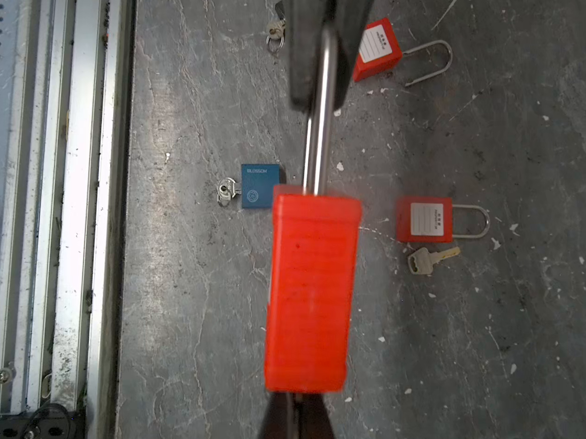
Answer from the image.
Input: Point to a labelled red lock. If it isn't there, say "null".
Output: (424, 220)
Input: Next, the distance between the point at (229, 329) and the point at (461, 14).
Output: Somewhere around 14.6 inches.
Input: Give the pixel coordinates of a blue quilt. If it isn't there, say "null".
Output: null
Input: Checking: how far is the loose key @ (431, 259) from my camera right now? If it isn't there, say "null".
Output: 11.7 inches from the camera.
